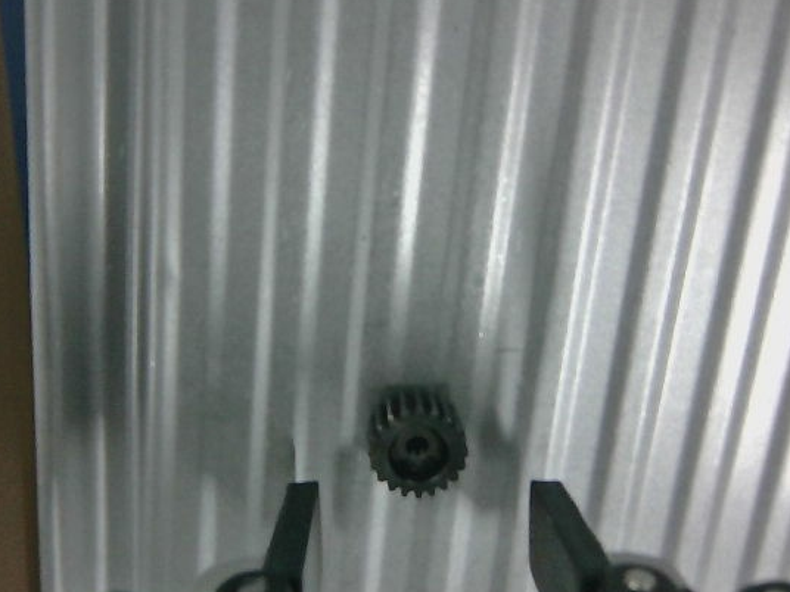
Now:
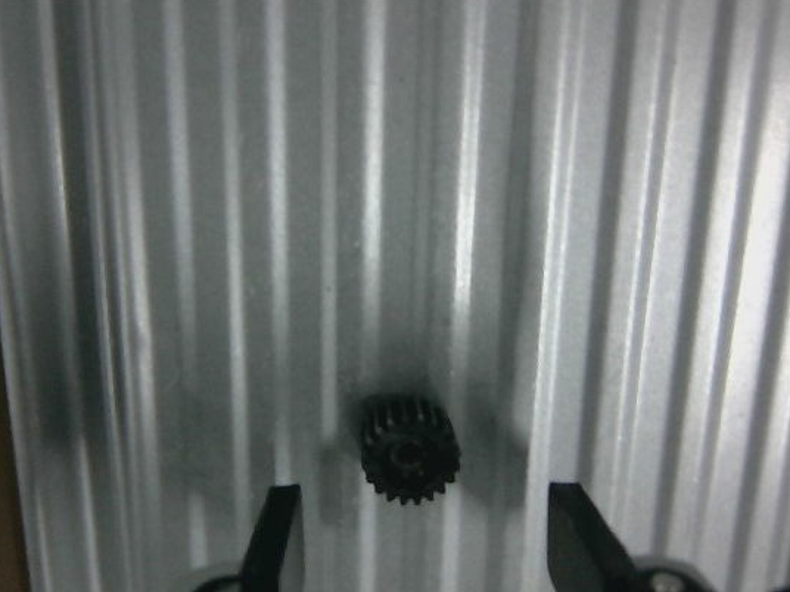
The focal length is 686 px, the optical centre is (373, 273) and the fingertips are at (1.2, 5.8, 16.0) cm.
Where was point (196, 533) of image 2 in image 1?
[206, 527]
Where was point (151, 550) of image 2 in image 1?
[160, 544]
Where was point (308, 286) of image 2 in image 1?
[343, 233]
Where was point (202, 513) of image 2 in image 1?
[214, 506]
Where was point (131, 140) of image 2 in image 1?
[177, 70]
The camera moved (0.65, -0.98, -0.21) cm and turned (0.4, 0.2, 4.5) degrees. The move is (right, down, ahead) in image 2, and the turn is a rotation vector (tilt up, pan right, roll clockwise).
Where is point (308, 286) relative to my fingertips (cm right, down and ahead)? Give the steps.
Same point in image 1: (343, 233)
Lens distortion: small
With the camera's turn undone = (343, 233) rotated by (-0.4, -0.2, -4.5) degrees = (338, 240)
Parallax in y = 240 - 286 = -46 px
Pixels from centre = 240 - 273 = -33 px
Depth = (focal length * move down - pixels from centre * move ahead) / parallax = (686 * (-0.98) - (-33) * (-0.21)) / (-46) = (-672.28 - 6.93) / (-46) = -679.21 / (-46) = 14.8 cm
Right of the camera = (x - centre x) * depth / focal length = (308 - 373) * 14.8 / 686 = -1.4 cm
Down from the camera = (y - centre y) * depth / focal length = (286 - 273) * 14.8 / 686 = 0.3 cm
Offset = (right, down, depth) - fingertips = (-1.4, 0.3, 14.8) - (1.2, 5.8, 16.0) = (-2.6, -5.5, -1.2) cm
Would the fingertips close on that exact spot? no
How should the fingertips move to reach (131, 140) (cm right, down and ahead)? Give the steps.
Same point in image 1: (177, 70)
Lens distortion: small
With the camera's turn undone = (177, 70) rotated by (-0.4, -0.2, -4.5) degrees = (160, 91)
Parallax in y = 91 - 140 = -49 px
Pixels from centre = 91 - 273 = -182 px
Depth = (focal length * move down - pixels from centre * move ahead) / parallax = (686 * (-0.98) - (-182) * (-0.21)) / (-49) = (-672.28 - 38.22) / (-49) = -710.5 / (-49) = 14.5 cm
Right of the camera = (x - centre x) * depth / focal length = (131 - 373) * 14.5 / 686 = -5.1 cm
Down from the camera = (y - centre y) * depth / focal length = (140 - 273) * 14.5 / 686 = -2.8 cm
Offset = (right, down, depth) - fingertips = (-5.1, -2.8, 14.5) - (1.2, 5.8, 16.0) = (-6.3, -8.6, -1.5) cm
Would the fingertips close on that exact spot? no
